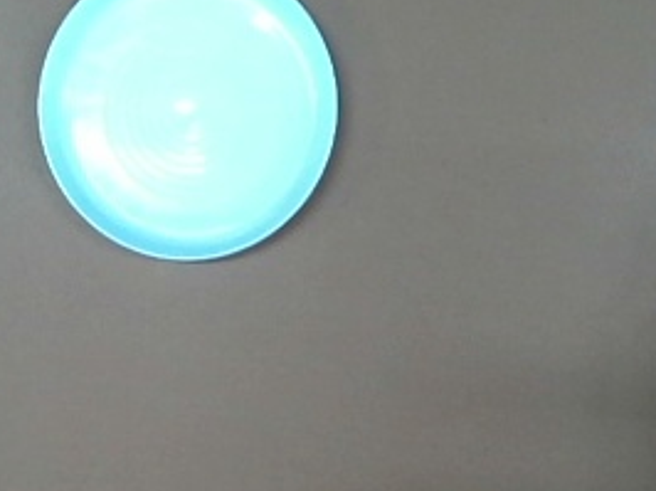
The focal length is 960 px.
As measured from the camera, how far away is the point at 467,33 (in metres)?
0.62

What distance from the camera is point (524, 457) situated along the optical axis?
0.62 metres

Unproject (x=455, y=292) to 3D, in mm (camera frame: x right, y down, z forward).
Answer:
(80, 31, 619)

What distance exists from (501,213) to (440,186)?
4.2 centimetres

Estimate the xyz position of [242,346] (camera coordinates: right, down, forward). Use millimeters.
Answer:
(-56, 66, 616)

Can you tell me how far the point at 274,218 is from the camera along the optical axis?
23.78 inches

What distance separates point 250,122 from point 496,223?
16.8 centimetres

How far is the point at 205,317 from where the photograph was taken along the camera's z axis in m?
0.62

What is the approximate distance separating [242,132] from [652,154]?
0.26 meters

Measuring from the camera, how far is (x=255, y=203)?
61.0cm

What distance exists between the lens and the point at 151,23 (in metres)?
0.61

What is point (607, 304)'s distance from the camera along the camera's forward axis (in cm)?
62.1

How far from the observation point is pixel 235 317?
61.6 centimetres

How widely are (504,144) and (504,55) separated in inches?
2.13

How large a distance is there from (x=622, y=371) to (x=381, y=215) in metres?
0.18

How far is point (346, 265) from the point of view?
0.62 m

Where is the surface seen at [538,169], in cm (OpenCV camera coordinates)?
(13.0, -4.6, 62.0)

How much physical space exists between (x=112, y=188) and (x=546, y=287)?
0.927 ft
